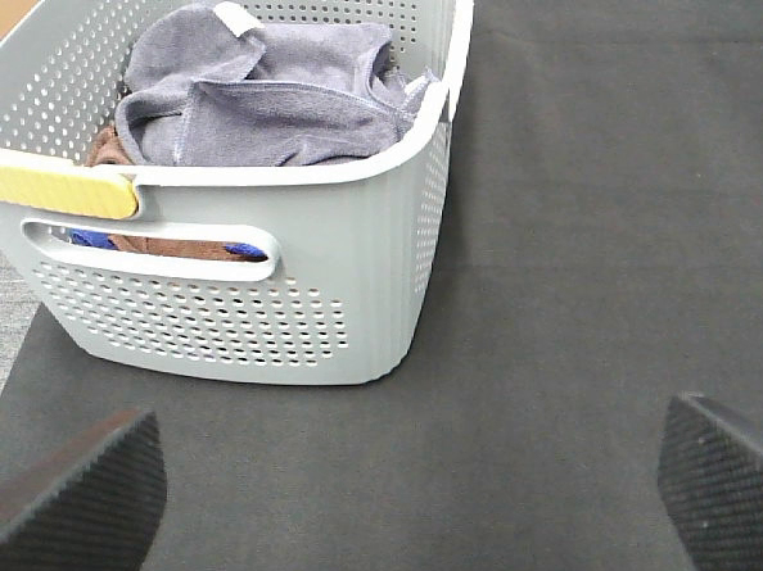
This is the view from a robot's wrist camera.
Do the fingers need to come up or go down in the wrist cam's view to aim at the towel near x=256, y=96?
A) up B) down
A
The towel near x=256, y=96 on the left side of the tool?
A) No B) Yes
B
can u tell if the grey basket near x=256, y=322 is left or right of gripper
A) right B) left
B
